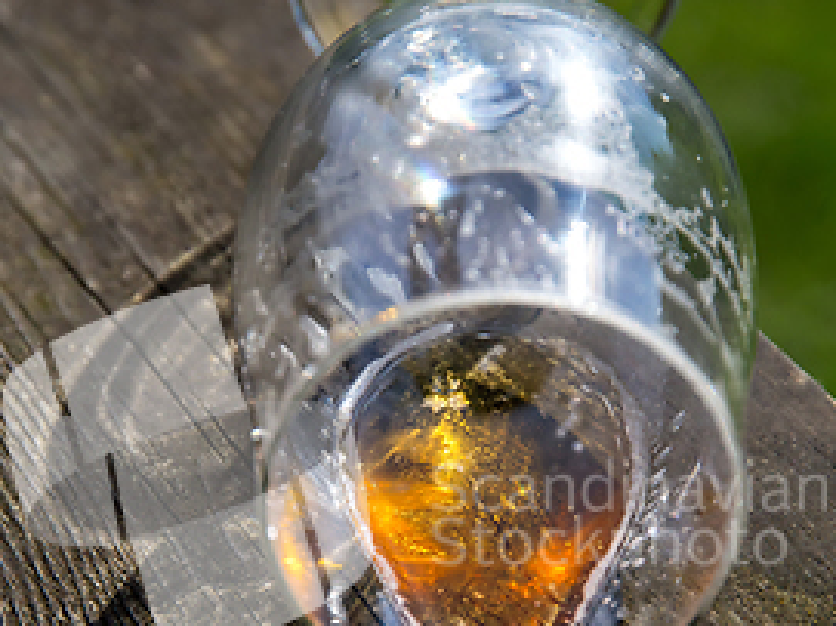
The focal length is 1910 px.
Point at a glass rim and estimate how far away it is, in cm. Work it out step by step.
Location: (538, 306)
Edge pixels: (260, 498), (748, 485)
Apparent size = sqrt((748 - 260)^2 + (498 - 485)^2) = 488 px
Actual size ≈ 6.2 cm
Distance from the camera = focal length * actual size / apparent size = 1910 * 6.2 / 488 = 24.3 cm
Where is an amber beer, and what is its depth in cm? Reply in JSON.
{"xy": [488, 504], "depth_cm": 28.6}
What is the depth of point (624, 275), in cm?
24.5
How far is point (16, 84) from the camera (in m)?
0.34
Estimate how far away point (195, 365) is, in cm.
30.3
